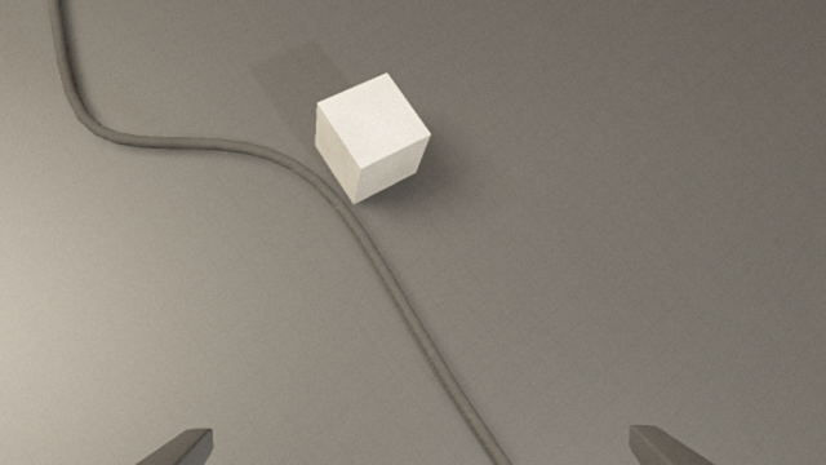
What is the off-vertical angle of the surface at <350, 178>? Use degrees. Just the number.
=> 0
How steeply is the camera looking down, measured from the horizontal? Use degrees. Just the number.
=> 66
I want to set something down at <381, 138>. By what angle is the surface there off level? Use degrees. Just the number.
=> 0
